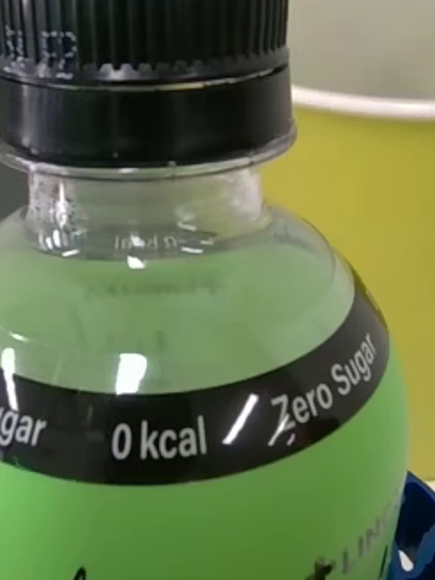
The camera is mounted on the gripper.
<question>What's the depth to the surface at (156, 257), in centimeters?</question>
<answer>7.9 centimeters</answer>
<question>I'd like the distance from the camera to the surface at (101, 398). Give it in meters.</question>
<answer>0.072 meters</answer>
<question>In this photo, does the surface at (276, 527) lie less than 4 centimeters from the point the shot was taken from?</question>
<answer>no</answer>
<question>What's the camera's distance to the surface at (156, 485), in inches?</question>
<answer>2.8 inches</answer>
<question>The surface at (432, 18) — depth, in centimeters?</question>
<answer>35.1 centimeters</answer>
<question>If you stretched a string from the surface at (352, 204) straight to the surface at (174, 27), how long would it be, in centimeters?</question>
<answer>18.0 centimeters</answer>
